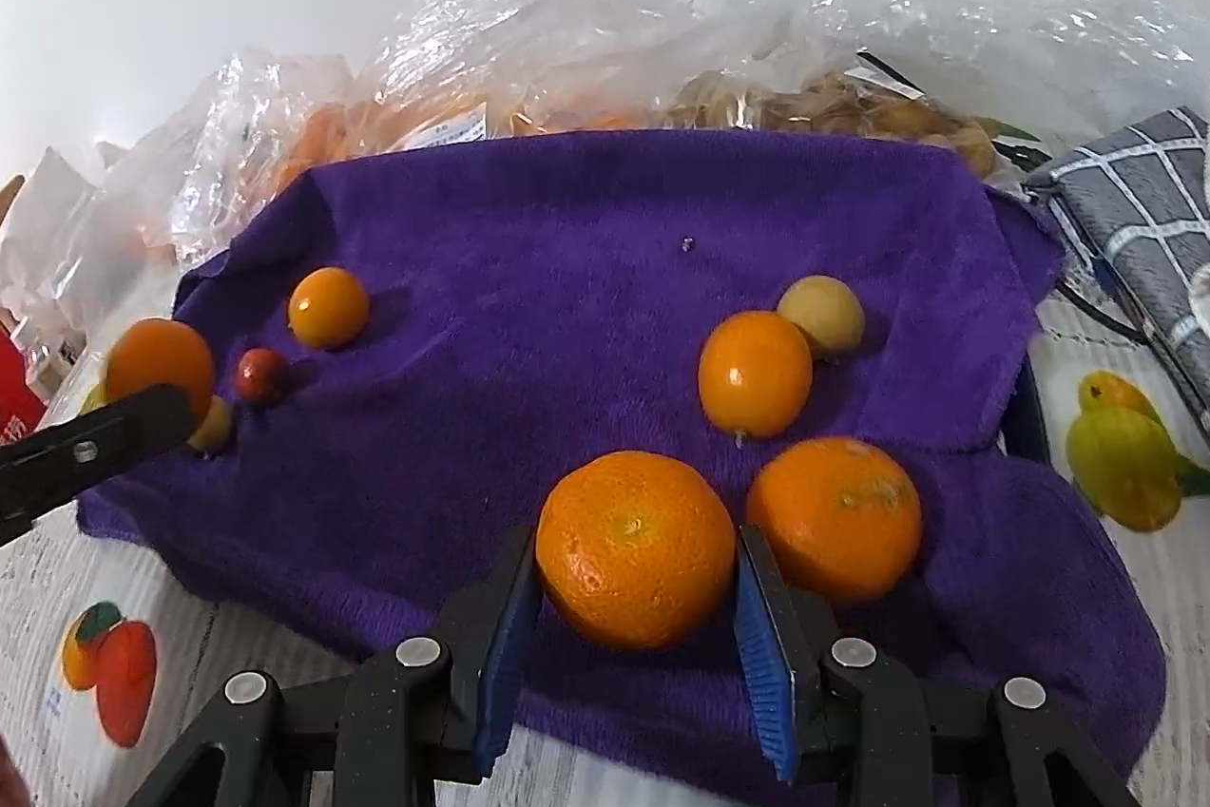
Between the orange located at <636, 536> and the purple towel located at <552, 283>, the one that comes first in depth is the orange.
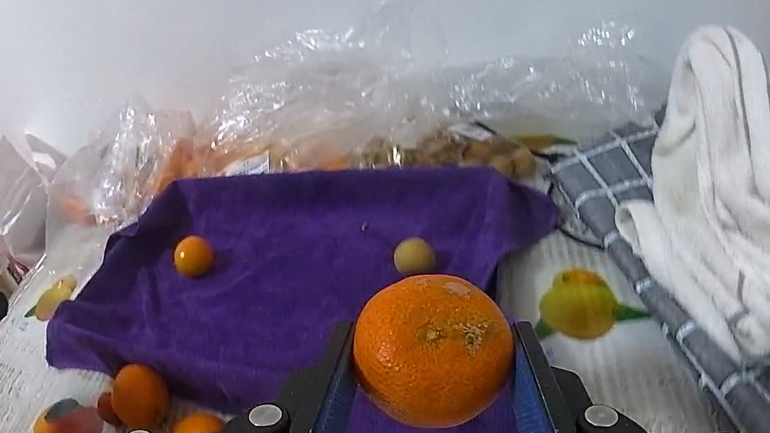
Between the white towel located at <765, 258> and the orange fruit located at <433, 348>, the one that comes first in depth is the orange fruit.
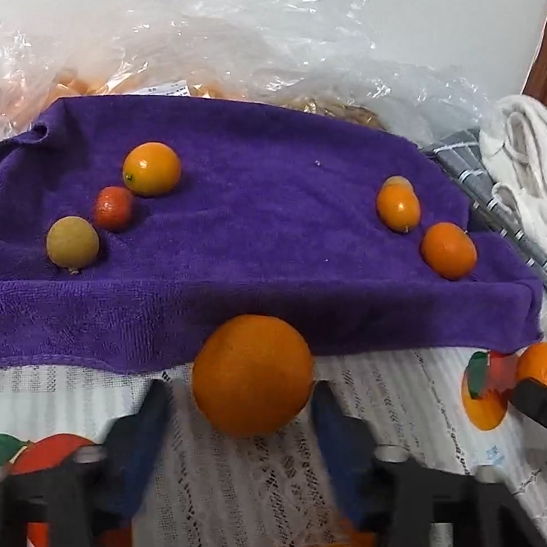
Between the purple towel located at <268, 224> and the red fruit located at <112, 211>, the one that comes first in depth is the red fruit.
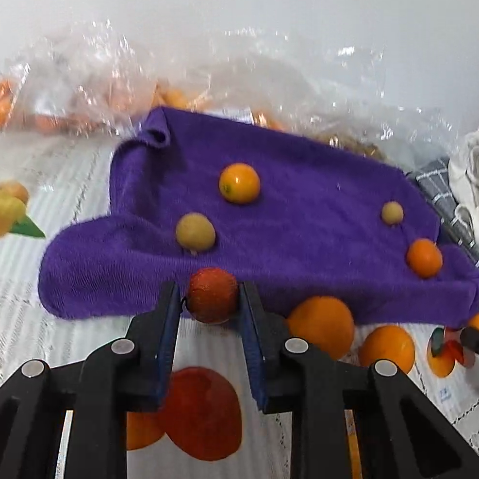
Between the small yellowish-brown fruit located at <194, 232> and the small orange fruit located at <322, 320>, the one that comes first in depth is the small orange fruit.
